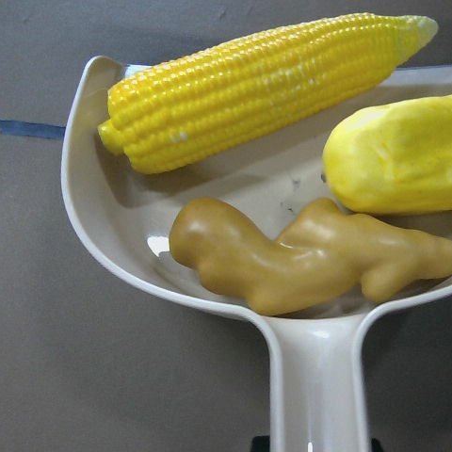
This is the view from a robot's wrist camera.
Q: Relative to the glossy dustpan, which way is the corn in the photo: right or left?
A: right
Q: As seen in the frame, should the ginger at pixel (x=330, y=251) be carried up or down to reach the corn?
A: up
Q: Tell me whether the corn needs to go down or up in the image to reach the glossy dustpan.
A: down
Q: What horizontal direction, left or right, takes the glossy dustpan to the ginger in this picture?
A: right
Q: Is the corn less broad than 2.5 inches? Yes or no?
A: yes
